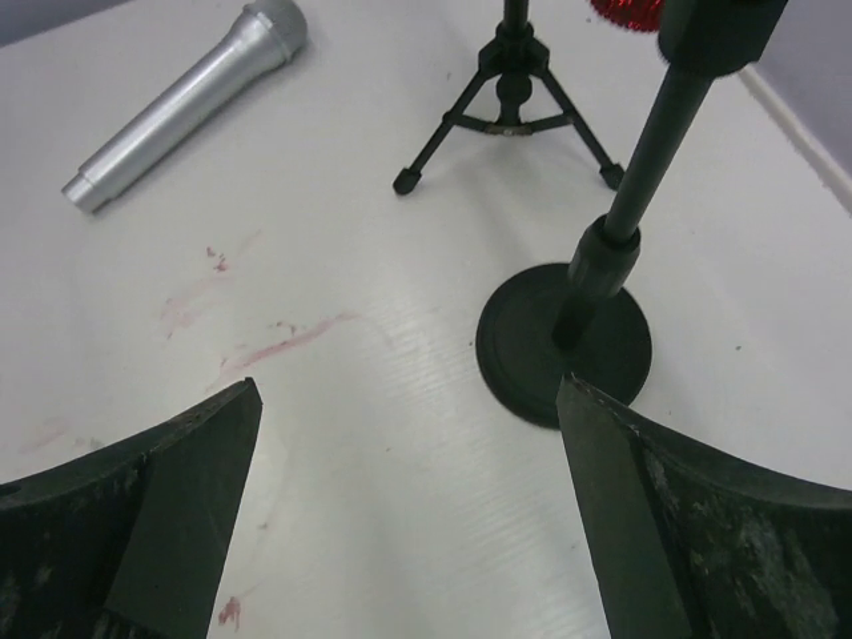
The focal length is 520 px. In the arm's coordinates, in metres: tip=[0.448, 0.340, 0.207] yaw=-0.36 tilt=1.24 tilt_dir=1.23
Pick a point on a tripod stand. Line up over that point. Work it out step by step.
Tripod stand: pixel (513, 59)
Where the gripper would land: (439, 464)
Gap right in the picture ≈ 0.053 m
Gap up in the picture ≈ 0.221 m
Picture right, in the arm's axes = (cos(yaw), sin(yaw)) = (cos(-0.36), sin(-0.36)) = (0.936, -0.352)
Picture up, in the arm's axes = (-sin(yaw), cos(yaw)) = (0.352, 0.936)
Move = gap right × picture right + gap up × picture up = 0.053 × (0.936, -0.352) + 0.221 × (0.352, 0.936) = (0.127, 0.188) m
Target = tip + move = (0.448, 0.340) + (0.127, 0.188) = (0.575, 0.528) m
Distance to move = √(0.127² + 0.188²) = 0.227 m
Lined up to begin with (within 0.02 m)? 0.227 ≥ 0.02, so no
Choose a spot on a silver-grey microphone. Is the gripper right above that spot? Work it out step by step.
Silver-grey microphone: pixel (268, 33)
Where the gripper would land: (439, 464)
Gap right in the picture ≈ -0.127 m
Gap up in the picture ≈ 0.326 m
Picture right, in the arm's axes = (cos(yaw), sin(yaw)) = (cos(-0.36), sin(-0.36)) = (0.936, -0.352)
Picture up, in the arm's axes = (-sin(yaw), cos(yaw)) = (0.352, 0.936)
Move = gap right × picture right + gap up × picture up = -0.127 × (0.936, -0.352) + 0.326 × (0.352, 0.936) = (-0.004, 0.350) m
Target = tip + move = (0.448, 0.340) + (-0.004, 0.350) = (0.444, 0.690) m
Distance to move = √((-0.004)² + 0.350²) = 0.350 m
Lined up (within 0.02 m)? 0.350 ≥ 0.02, so no
